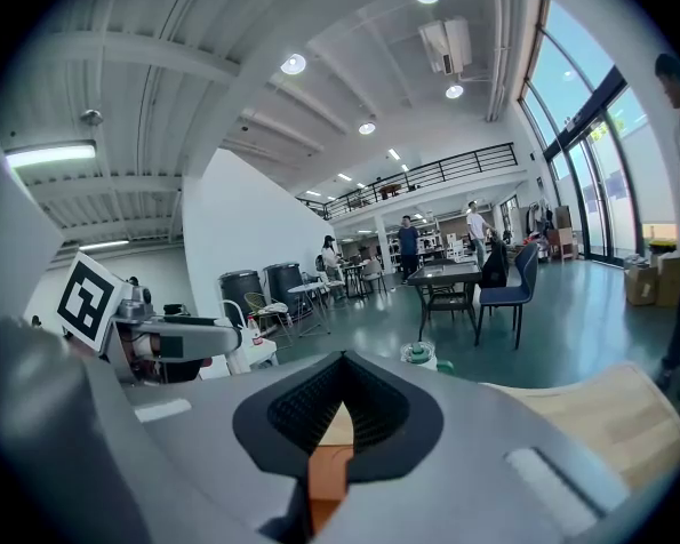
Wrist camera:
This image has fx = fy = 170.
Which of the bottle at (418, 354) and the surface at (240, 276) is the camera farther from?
surface at (240, 276)
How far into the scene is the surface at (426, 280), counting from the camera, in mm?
1345
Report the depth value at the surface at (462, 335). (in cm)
138.4
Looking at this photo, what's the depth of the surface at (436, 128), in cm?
400.4
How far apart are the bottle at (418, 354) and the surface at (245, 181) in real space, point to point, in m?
3.729
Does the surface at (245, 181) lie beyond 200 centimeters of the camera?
Yes.
